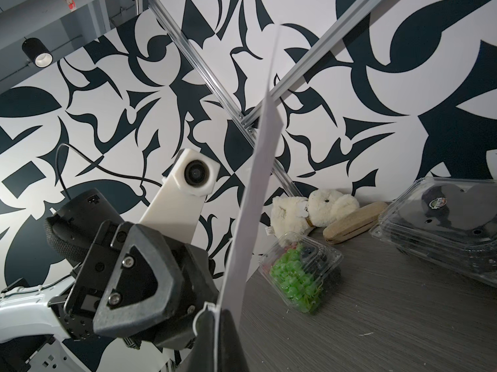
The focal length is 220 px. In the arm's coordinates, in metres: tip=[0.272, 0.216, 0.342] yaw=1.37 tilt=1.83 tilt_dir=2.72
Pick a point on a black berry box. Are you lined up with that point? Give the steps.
Black berry box: at (469, 230)
Where the gripper would land, going straight down: below the image
Offset right in the image ≈ 0.249 m
Offset up in the image ≈ 0.208 m
Image right, in the arm's axes = (cos(yaw), sin(yaw)) = (cos(1.37), sin(1.37)) = (0.199, 0.980)
Image up, in the arm's axes = (-sin(yaw), cos(yaw)) = (-0.980, 0.199)
Move = offset right * image right + offset up * image up = 0.249 * (0.199, 0.980) + 0.208 * (-0.980, 0.199) = (-0.154, 0.285) m
Target = tip + move = (0.272, 0.216) + (-0.154, 0.285) = (0.118, 0.501) m
Distance to move = sqrt((-0.154)^2 + 0.285^2) = 0.324 m
Lined up (within 0.02 m)? 0.324 >= 0.02, so no
